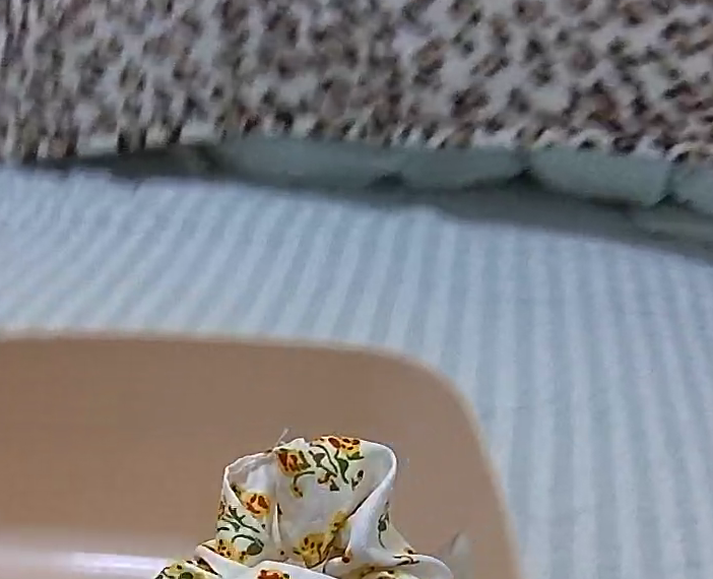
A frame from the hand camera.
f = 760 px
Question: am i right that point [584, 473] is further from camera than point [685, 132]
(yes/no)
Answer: no

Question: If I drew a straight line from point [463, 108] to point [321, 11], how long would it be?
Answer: 5.6 inches

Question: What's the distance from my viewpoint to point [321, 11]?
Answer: 24.4 inches

